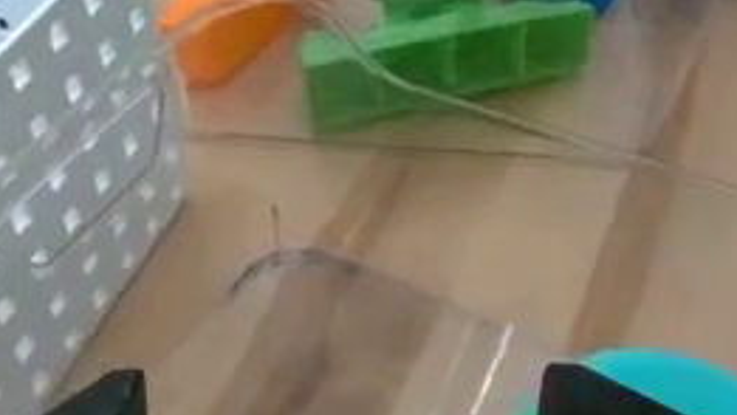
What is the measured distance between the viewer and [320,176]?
0.39 m

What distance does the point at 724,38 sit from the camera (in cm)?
44.8

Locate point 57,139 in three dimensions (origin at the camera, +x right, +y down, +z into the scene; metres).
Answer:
(-0.098, -0.022, 0.281)

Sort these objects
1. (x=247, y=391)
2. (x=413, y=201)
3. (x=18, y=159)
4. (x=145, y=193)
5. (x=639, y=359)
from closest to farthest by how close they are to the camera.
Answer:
1. (x=639, y=359)
2. (x=18, y=159)
3. (x=247, y=391)
4. (x=145, y=193)
5. (x=413, y=201)

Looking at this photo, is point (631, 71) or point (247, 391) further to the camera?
point (631, 71)

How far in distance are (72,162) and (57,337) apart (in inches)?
2.43

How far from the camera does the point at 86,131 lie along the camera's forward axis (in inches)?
11.63

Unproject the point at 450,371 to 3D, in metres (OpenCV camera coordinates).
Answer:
(0.027, 0.056, 0.317)

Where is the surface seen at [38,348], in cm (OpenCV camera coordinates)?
(-11.0, 4.7, 29.4)

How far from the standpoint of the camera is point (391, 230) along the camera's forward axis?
0.36m

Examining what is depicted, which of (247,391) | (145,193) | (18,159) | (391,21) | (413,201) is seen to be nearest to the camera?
(18,159)

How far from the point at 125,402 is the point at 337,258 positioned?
264mm

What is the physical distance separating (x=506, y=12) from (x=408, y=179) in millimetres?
88

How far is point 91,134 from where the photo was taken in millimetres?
299

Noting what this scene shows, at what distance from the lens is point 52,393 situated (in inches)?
12.11

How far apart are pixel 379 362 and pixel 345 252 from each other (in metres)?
0.05

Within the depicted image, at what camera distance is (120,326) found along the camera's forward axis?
1.086 ft

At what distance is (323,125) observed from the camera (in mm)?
405

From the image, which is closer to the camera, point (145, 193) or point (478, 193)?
point (145, 193)

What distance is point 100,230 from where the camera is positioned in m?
0.32

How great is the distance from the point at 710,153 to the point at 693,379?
0.661 feet

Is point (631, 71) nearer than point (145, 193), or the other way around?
point (145, 193)
